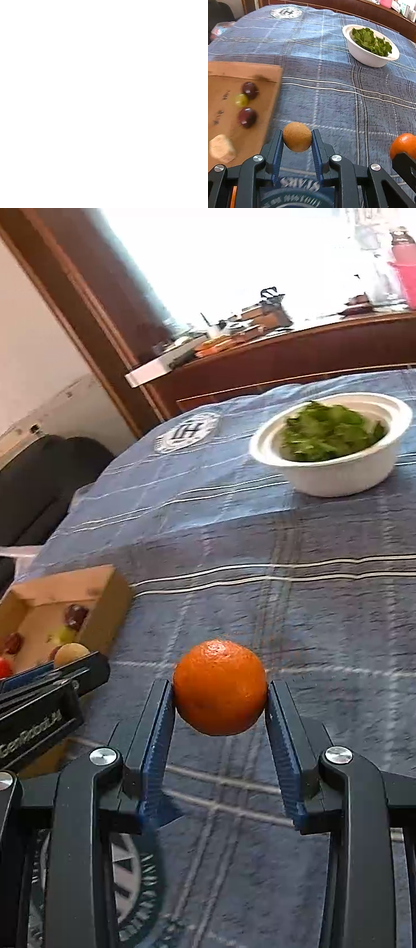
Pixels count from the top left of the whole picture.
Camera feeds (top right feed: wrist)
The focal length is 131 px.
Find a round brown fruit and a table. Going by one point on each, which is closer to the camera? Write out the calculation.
Round brown fruit: pixel (297, 137), depth ≈ 10.7 cm
Table: pixel (367, 109), depth ≈ 20.1 cm
Comparison: 10.7 < 20.1
Closer: round brown fruit
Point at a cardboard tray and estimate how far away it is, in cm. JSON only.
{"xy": [269, 79], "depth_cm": 22.9}
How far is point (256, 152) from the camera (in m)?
0.161
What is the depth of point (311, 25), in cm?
38.1
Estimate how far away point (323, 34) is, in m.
0.340
